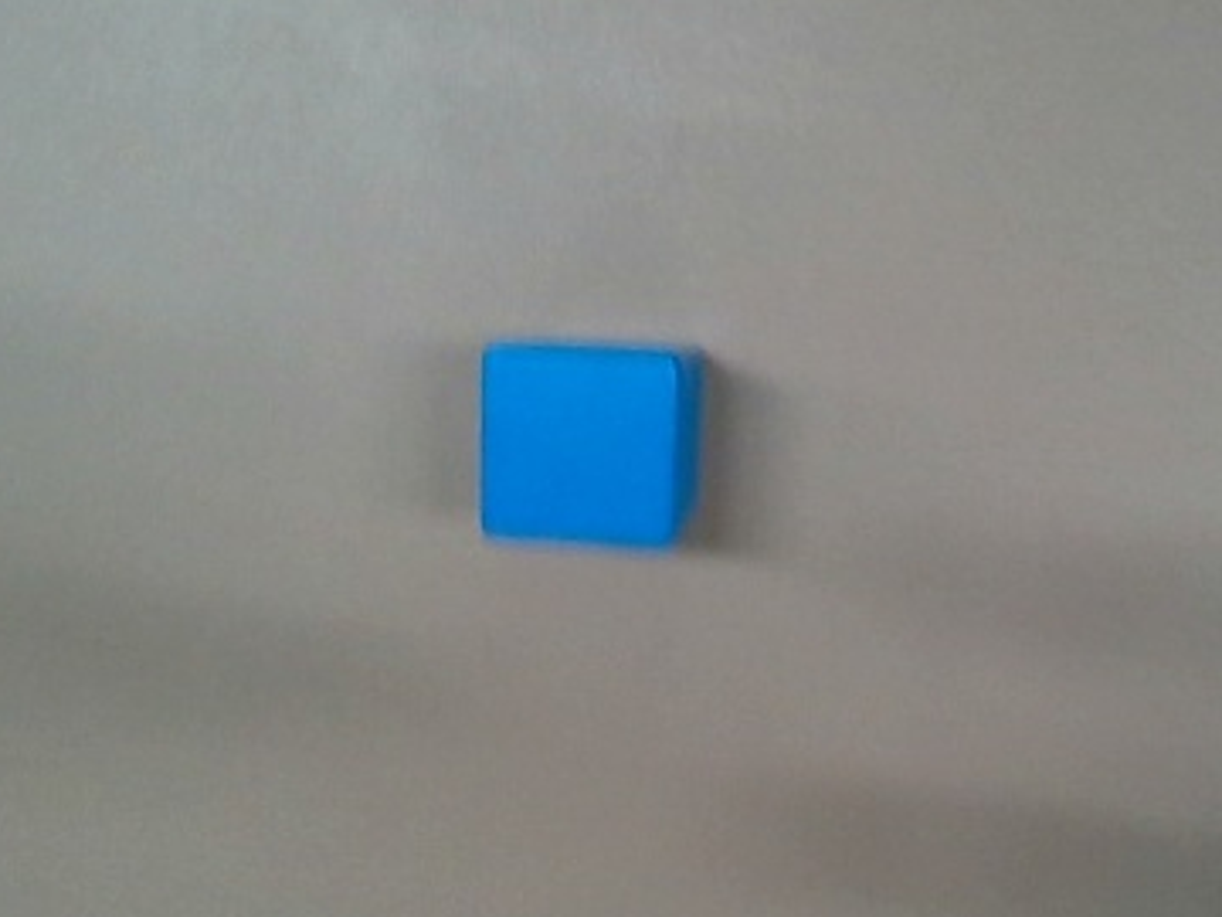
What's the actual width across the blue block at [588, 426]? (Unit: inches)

Something like 2.1 inches.

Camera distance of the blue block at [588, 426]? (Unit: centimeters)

32.4 centimeters or so.

